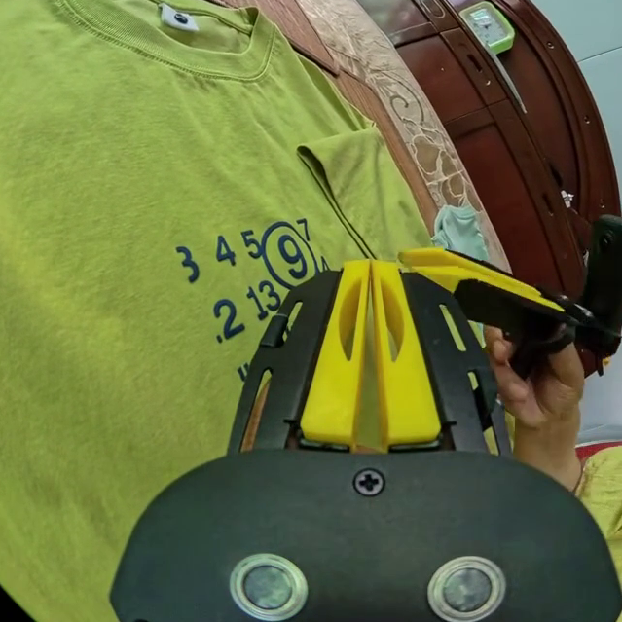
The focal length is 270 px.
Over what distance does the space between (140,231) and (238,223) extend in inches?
2.52

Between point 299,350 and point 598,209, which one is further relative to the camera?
point 598,209

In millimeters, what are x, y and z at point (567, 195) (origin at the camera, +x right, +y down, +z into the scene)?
(983, -428, 687)

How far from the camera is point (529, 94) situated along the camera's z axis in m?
0.618

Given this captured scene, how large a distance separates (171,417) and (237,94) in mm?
238

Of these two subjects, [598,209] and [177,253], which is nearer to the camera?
[177,253]

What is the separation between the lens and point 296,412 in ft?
0.233

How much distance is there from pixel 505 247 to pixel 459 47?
793mm

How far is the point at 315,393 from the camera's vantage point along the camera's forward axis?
2.93 inches

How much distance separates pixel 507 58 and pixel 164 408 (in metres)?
1.411

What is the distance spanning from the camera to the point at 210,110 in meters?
0.164

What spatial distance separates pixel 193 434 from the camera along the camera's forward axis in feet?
0.385

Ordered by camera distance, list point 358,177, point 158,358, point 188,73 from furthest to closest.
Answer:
point 358,177, point 188,73, point 158,358

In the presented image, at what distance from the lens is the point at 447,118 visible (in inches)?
27.75

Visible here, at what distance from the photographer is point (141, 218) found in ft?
0.400

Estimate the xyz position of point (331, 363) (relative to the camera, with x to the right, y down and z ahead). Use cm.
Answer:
(0.6, 1.5, 8.1)

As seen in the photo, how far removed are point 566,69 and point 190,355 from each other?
1475 millimetres

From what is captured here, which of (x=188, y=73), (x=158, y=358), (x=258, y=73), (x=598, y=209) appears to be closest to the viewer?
(x=158, y=358)

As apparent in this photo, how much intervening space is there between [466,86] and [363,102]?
0.557 meters

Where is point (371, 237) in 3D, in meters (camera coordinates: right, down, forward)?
(0.067, -0.084, 0.298)

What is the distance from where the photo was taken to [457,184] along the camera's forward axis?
691mm

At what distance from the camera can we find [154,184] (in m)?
0.129

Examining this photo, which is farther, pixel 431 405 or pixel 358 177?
pixel 358 177
